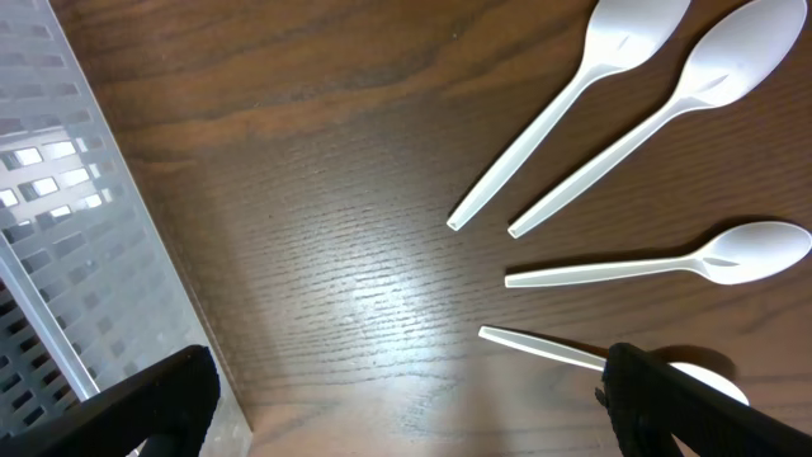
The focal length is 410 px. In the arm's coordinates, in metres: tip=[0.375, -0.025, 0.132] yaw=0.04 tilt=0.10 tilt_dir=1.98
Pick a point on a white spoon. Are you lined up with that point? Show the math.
White spoon: pixel (745, 45)
Going straight down, the gripper lands at: (413, 205)
Error right in the picture ≈ 0.152 m
Error up in the picture ≈ 0.084 m
Picture right, in the arm's axes = (cos(yaw), sin(yaw)) = (cos(0.04), sin(0.04)) = (0.999, 0.040)
Picture up, in the arm's axes = (-sin(yaw), cos(yaw)) = (-0.040, 0.999)
Move = error right · picture right + error up · picture up = 0.152 · (0.999, 0.040) + 0.084 · (-0.040, 0.999) = (0.148, 0.090) m
New position = tip + move = (0.375, -0.025) + (0.148, 0.090) = (0.523, 0.065) m
Distance to move = √(0.148² + 0.090²) = 0.173 m
Lined up (within 0.02 m)? 0.173 ≥ 0.02, so no
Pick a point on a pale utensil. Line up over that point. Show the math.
Pale utensil: pixel (759, 248)
Going straight down, the gripper lands at: (413, 205)
Error right in the picture ≈ 0.191 m
Error up in the picture ≈ -0.019 m
Picture right, in the arm's axes = (cos(yaw), sin(yaw)) = (cos(0.04), sin(0.04)) = (0.999, 0.040)
Picture up, in the arm's axes = (-sin(yaw), cos(yaw)) = (-0.040, 0.999)
Move = error right · picture right + error up · picture up = 0.191 · (0.999, 0.040) + (-0.019) · (-0.040, 0.999) = (0.192, -0.011) m
New position = tip + move = (0.375, -0.025) + (0.192, -0.011) = (0.567, -0.036) m
Distance to move = √(0.192² + (-0.011)²) = 0.192 m
Lined up before the move (within 0.02 m)? 0.192 ≥ 0.02, so no
